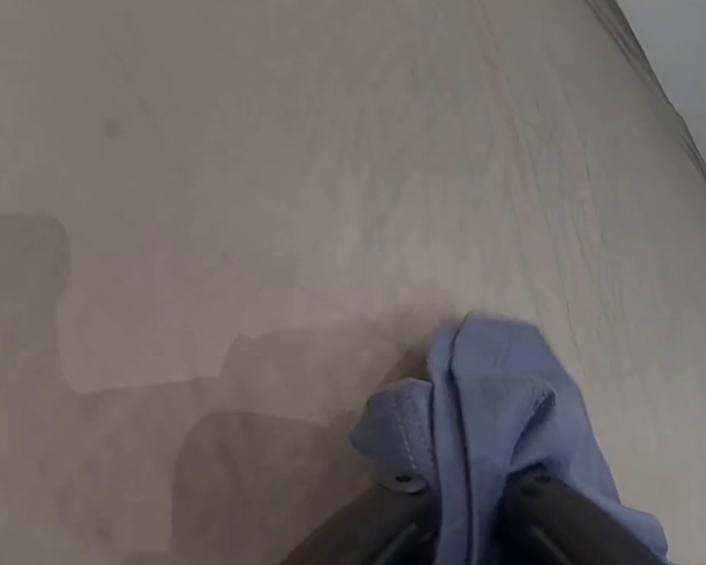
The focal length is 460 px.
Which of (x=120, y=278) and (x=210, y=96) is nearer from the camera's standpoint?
(x=120, y=278)

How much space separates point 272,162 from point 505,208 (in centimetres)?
15.8

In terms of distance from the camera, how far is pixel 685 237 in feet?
1.94

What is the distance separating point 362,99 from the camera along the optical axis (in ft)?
0.73

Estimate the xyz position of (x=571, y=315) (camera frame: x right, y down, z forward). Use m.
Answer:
(0.143, 0.024, 0.281)

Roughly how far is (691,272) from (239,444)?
2.222 feet

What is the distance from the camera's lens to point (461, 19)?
12.77 inches

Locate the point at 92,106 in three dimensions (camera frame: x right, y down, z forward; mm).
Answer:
(-93, -56, 138)

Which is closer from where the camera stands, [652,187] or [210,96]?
[210,96]

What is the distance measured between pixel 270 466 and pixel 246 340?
0.134ft

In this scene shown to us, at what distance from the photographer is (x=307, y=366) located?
16.0 centimetres

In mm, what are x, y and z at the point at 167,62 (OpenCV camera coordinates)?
(-76, -82, 160)

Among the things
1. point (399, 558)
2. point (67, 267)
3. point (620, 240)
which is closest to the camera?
point (399, 558)

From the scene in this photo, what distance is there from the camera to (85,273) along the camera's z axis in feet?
0.41

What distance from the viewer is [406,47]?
26.2 centimetres

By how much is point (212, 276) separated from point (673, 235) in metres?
0.64

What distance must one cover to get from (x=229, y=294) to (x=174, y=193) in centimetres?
3.9

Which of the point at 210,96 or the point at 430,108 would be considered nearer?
the point at 210,96

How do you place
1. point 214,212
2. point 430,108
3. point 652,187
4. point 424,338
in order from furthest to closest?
point 652,187 > point 430,108 > point 424,338 > point 214,212

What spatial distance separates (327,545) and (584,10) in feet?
3.02

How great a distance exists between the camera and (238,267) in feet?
0.52

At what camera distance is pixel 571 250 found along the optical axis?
0.31 m

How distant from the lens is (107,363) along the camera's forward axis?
0.12 metres
